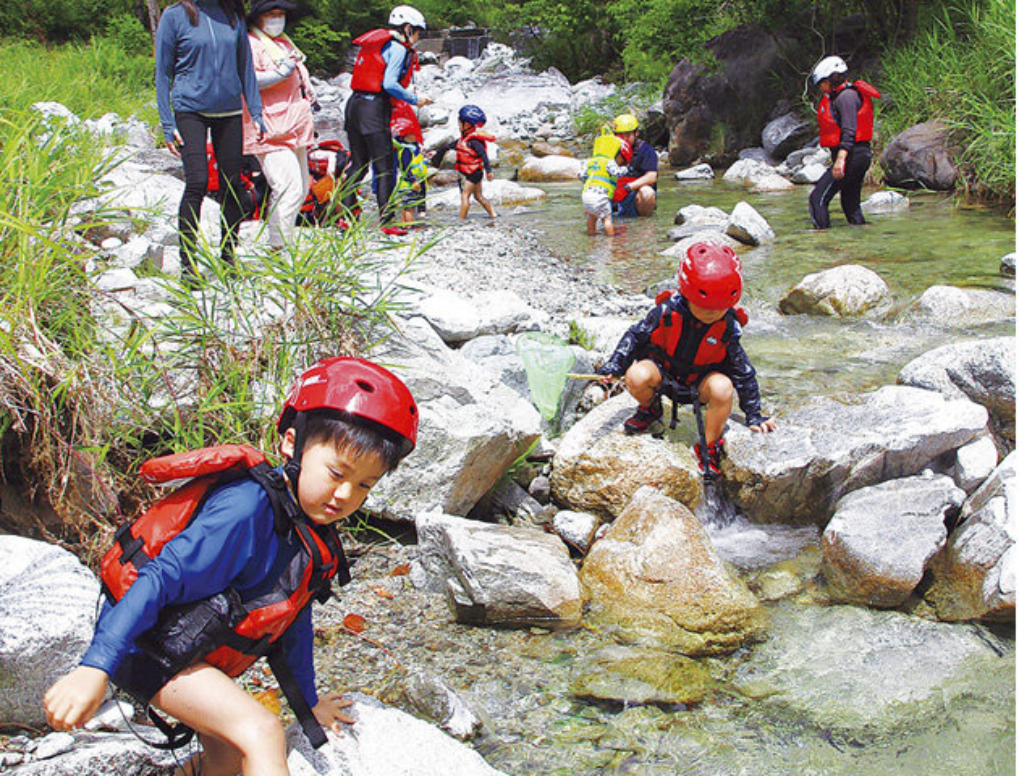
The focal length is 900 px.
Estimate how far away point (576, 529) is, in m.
3.79
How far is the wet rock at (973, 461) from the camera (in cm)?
377.3
